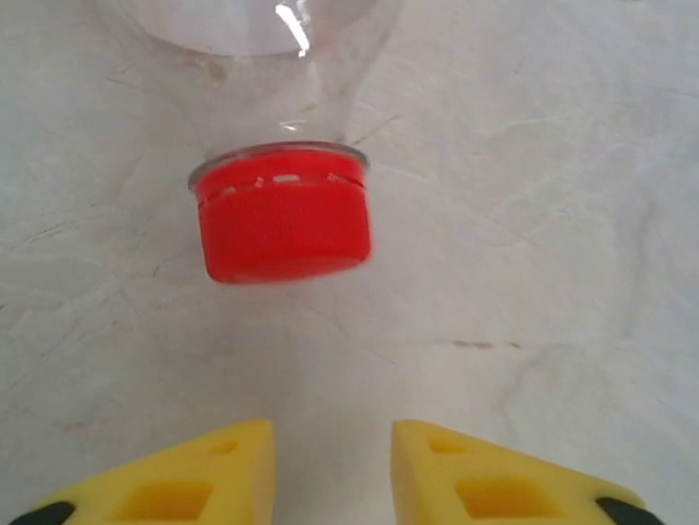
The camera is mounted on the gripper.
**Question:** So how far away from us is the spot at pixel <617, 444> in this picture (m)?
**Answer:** 0.131 m

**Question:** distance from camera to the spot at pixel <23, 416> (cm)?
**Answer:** 10.4 cm

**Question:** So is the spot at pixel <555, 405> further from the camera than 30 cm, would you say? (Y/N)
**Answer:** N

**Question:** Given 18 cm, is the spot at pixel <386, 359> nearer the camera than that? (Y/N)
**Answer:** Y

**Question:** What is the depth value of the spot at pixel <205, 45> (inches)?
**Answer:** 5.1 in

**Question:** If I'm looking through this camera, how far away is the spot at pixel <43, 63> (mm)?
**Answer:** 120 mm

